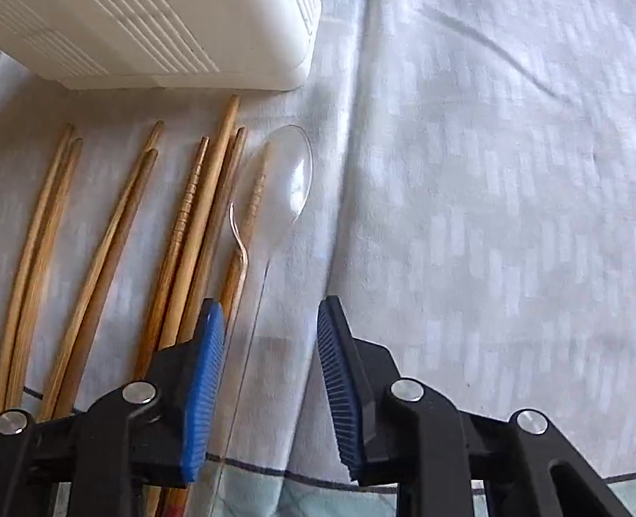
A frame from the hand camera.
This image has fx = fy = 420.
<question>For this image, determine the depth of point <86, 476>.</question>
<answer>56 mm</answer>
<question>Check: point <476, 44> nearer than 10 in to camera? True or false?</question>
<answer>true</answer>
